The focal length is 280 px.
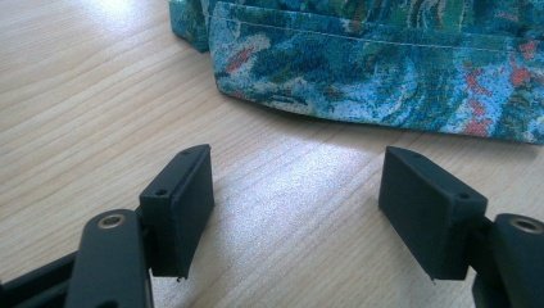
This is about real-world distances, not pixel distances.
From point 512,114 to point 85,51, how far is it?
0.21 metres

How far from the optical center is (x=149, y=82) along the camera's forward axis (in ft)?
0.46

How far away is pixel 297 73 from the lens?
112mm

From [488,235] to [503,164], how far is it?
0.241ft

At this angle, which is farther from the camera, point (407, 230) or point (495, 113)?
point (495, 113)

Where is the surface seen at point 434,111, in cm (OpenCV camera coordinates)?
(6.5, -1.7, 11.1)

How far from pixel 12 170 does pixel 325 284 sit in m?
0.13

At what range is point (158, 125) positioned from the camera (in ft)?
0.41

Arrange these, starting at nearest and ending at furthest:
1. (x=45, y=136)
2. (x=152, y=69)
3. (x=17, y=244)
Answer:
(x=17, y=244) < (x=45, y=136) < (x=152, y=69)

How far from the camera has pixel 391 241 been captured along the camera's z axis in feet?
0.32

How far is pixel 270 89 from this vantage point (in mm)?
117

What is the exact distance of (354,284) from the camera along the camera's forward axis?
3.59 inches

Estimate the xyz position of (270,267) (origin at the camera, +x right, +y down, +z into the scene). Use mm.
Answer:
(-1, 38, 94)

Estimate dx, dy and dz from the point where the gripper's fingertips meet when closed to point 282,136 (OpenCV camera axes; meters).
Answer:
(-0.005, -0.015, 0.009)

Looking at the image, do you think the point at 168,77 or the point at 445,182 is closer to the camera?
the point at 445,182

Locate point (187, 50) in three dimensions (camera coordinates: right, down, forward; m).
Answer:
(-0.046, -0.057, 0.152)

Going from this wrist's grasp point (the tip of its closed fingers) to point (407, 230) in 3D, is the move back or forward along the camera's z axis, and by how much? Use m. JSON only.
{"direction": "back", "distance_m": 0.035}

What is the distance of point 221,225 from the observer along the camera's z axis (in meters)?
0.10

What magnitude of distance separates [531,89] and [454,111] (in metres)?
0.03

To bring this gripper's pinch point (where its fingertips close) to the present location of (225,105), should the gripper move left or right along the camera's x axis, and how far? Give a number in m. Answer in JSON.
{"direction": "left", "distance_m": 0.031}

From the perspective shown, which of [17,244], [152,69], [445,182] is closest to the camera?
[445,182]

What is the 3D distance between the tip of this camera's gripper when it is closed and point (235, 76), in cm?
4.9

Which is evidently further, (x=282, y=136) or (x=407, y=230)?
(x=282, y=136)

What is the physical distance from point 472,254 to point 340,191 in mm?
50

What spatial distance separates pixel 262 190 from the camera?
109 mm

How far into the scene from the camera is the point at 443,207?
0.06 m

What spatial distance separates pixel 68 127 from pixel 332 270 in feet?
0.42
